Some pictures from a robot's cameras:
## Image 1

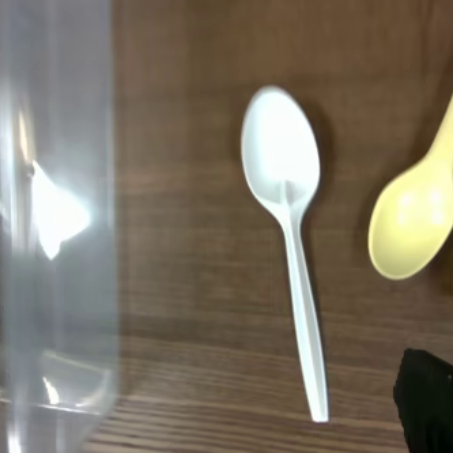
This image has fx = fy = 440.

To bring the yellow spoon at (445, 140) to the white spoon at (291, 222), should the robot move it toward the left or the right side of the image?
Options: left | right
left
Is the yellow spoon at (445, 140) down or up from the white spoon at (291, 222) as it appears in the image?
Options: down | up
up
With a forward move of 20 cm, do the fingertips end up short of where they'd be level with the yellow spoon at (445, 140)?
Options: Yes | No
No
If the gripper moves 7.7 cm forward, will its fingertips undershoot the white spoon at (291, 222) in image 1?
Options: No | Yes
Yes
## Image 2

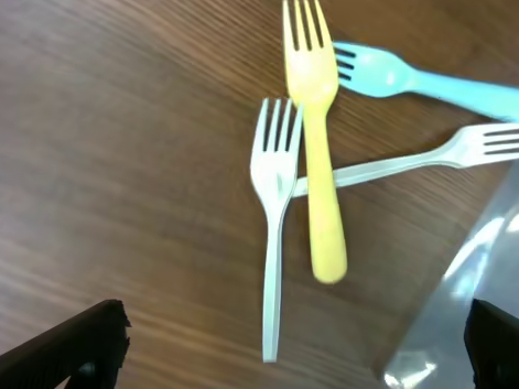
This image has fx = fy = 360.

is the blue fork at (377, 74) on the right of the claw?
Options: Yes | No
Yes
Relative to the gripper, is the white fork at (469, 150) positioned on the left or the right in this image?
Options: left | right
right
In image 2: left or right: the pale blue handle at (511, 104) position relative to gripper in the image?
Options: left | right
right
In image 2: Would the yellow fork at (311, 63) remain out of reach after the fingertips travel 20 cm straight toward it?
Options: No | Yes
No
